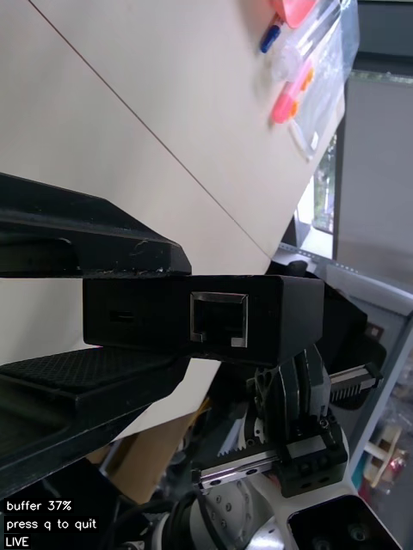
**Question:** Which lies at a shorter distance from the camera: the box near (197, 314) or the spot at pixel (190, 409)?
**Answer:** box near (197, 314)

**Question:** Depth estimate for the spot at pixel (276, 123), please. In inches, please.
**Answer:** 20.0

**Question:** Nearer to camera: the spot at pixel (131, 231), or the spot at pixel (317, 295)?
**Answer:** spot at pixel (131, 231)

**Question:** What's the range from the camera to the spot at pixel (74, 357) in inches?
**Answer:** 3.0

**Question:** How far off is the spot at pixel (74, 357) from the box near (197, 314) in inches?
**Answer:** 1.2

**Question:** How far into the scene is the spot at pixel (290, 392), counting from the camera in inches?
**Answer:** 6.7

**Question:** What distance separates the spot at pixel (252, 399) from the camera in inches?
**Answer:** 8.0

